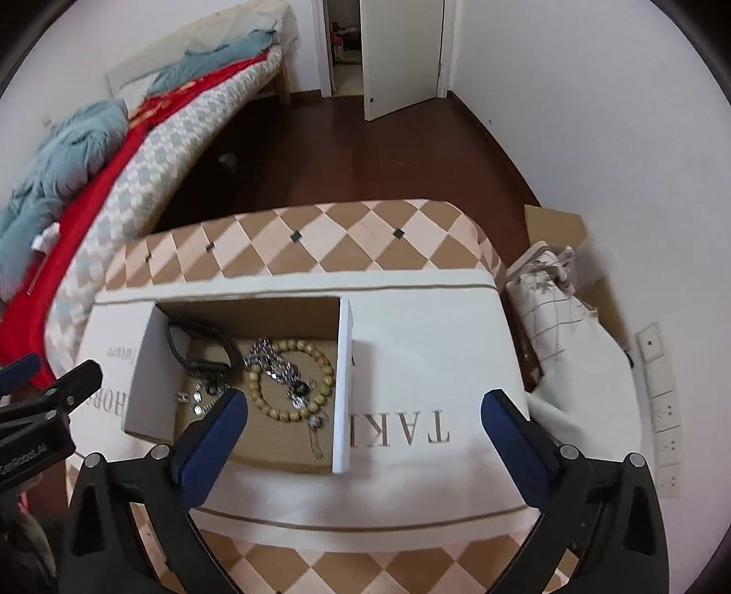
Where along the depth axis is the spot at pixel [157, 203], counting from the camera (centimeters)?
Approximately 48.3 centimeters.

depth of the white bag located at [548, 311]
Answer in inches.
Approximately 21.0 inches.

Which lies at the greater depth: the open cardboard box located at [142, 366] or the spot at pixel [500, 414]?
The open cardboard box located at [142, 366].

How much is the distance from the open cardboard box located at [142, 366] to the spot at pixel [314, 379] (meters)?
Approximately 0.157 meters.

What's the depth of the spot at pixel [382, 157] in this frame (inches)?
Approximately 46.3 inches.

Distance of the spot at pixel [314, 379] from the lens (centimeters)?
Approximately 24.2 centimeters.

